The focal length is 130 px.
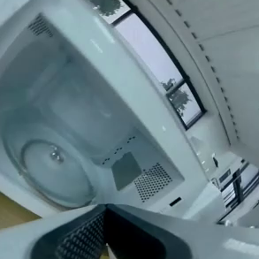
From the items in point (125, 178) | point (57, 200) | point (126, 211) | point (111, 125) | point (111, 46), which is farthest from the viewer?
point (111, 125)

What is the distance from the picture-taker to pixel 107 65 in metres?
0.12

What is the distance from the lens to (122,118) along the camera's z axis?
40.5 cm

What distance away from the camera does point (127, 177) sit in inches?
11.42

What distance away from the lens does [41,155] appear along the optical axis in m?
0.22

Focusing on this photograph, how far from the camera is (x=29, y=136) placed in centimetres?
22.2

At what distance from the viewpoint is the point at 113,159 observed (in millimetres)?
380

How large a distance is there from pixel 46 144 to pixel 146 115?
0.770 feet

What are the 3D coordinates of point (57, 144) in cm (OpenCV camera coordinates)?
(-17.7, 3.6, 29.8)

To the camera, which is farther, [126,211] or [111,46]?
[111,46]

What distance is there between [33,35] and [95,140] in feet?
1.07

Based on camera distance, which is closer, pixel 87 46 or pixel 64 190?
pixel 87 46

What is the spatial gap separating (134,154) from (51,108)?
10.39 inches

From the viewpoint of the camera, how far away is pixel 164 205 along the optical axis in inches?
8.11

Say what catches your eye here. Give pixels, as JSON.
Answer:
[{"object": "glass turntable plate", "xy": [52, 171]}]

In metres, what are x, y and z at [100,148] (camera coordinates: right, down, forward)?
(-0.091, 0.062, 0.412)

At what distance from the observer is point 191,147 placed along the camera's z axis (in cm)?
18.1

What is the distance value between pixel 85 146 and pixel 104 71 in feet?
1.03
